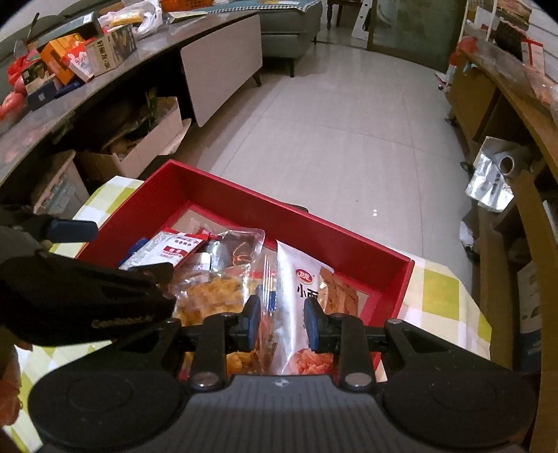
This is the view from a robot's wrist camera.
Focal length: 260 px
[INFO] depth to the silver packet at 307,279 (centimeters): 22.3
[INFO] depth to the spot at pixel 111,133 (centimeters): 51.6
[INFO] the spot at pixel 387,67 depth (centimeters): 132.8
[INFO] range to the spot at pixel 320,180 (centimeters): 72.1
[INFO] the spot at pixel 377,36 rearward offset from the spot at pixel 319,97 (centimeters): 47.4
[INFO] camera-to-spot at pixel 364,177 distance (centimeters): 72.5
